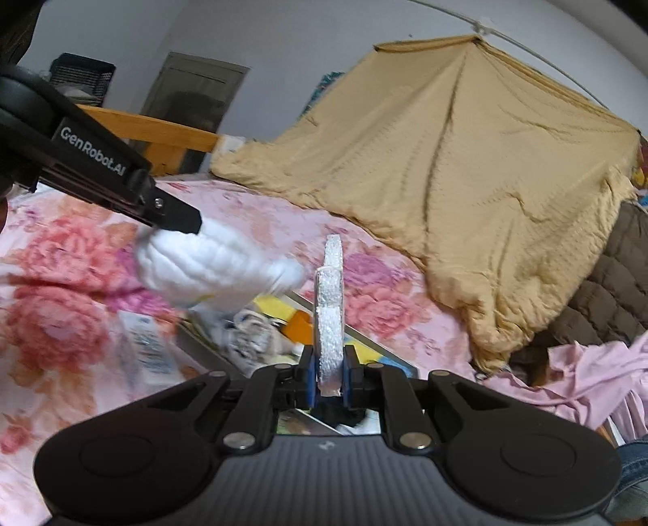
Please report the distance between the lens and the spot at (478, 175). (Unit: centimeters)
89.7
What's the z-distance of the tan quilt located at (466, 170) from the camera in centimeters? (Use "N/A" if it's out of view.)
90.0
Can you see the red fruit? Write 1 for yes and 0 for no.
0
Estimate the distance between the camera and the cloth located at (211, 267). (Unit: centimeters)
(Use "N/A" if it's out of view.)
15.7
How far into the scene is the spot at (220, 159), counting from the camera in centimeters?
75.6
